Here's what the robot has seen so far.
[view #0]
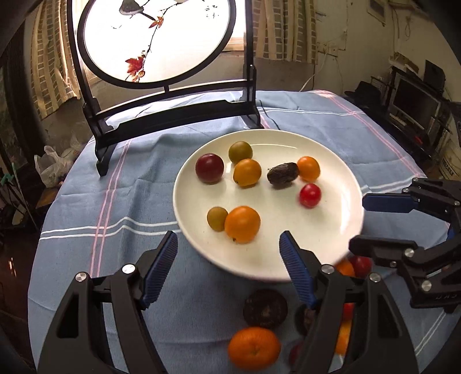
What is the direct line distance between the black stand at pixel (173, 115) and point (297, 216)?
11.9 inches.
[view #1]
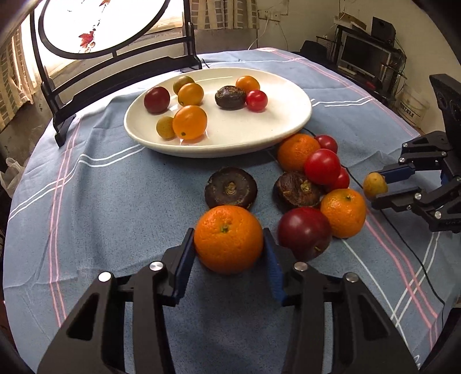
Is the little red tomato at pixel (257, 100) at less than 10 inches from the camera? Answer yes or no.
Yes.
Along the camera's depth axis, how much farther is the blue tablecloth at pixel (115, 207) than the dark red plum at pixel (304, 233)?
1.8 inches.
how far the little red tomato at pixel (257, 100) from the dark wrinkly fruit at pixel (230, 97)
1.4 inches.
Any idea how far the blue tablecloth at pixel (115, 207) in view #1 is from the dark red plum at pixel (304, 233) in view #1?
6.3 inches.
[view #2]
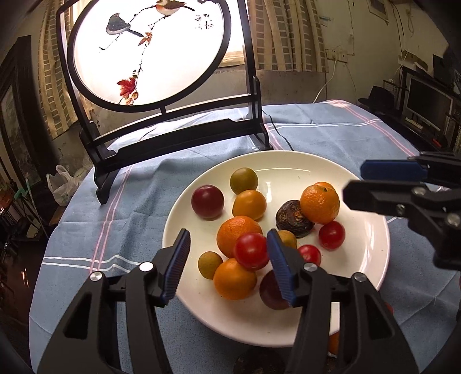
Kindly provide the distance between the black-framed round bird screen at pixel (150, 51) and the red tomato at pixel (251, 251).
12.7 inches.
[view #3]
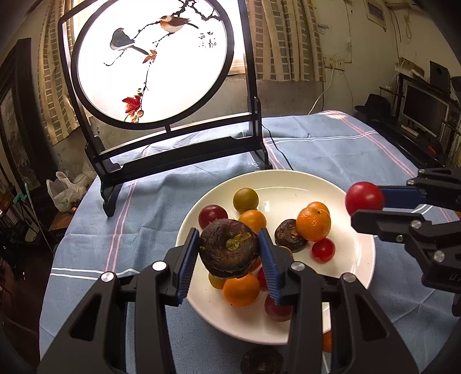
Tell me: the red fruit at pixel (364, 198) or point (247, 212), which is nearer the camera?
The red fruit at pixel (364, 198).
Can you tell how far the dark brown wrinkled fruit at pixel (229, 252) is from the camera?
4.1 inches.
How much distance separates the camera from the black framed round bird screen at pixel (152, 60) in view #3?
8.6 inches.
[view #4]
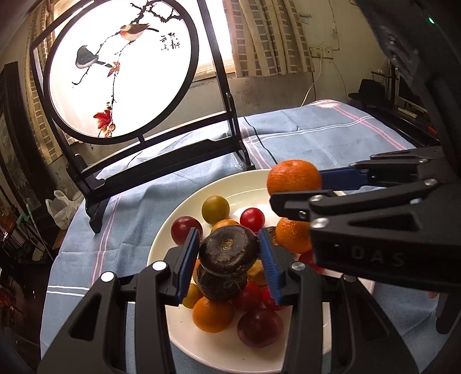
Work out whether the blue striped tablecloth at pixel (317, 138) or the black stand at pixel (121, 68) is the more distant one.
The blue striped tablecloth.
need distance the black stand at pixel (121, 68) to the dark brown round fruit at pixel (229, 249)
12.2 inches.
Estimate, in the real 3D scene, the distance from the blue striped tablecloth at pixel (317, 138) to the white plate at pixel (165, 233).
14.5 inches.
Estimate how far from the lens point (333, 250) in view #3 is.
6.8 inches.
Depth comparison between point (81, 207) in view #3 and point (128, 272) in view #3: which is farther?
Point (81, 207) in view #3.
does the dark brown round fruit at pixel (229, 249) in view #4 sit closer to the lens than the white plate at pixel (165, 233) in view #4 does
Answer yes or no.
Yes.
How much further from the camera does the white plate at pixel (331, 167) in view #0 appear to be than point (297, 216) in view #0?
1.4 inches.
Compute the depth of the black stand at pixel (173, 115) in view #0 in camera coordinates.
13.1 inches.
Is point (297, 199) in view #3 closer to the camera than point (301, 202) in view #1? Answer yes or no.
No.
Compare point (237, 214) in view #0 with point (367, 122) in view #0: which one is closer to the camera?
Point (237, 214) in view #0.
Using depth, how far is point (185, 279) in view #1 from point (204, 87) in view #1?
11.9 inches.
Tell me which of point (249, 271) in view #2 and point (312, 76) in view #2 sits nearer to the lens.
Point (249, 271) in view #2.
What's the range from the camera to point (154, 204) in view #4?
12.0 inches.
